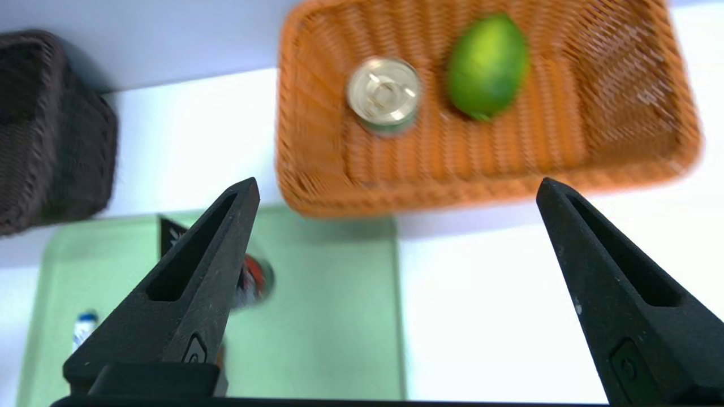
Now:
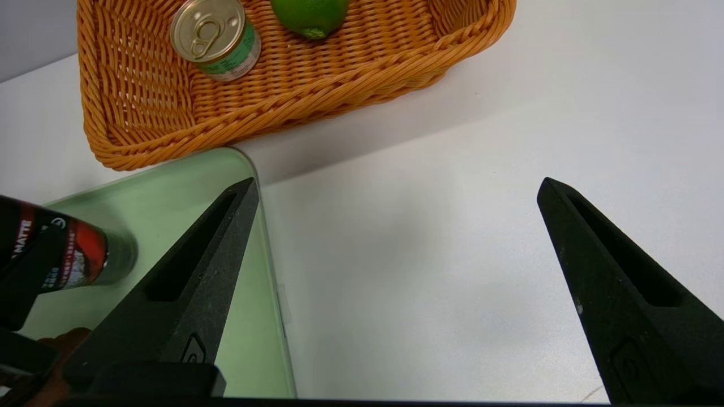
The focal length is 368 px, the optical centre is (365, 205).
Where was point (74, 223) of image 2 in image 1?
hidden
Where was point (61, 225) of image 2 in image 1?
hidden
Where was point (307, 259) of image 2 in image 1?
[430, 317]
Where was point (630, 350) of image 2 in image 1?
on the gripper
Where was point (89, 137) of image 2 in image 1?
[281, 177]
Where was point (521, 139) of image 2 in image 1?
[649, 251]
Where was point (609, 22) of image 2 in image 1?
out of view
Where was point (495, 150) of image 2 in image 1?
hidden
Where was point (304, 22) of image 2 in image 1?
[477, 109]
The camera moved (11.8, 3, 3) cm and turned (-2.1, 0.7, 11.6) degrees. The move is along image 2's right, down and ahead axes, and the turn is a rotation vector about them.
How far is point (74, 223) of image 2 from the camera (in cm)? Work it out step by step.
Same point in image 1: hidden, so can't triangulate
Depth by eye: about 27.4 cm
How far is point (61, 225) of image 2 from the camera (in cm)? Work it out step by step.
Same point in image 1: hidden, so can't triangulate
Depth by eye: about 26.2 cm
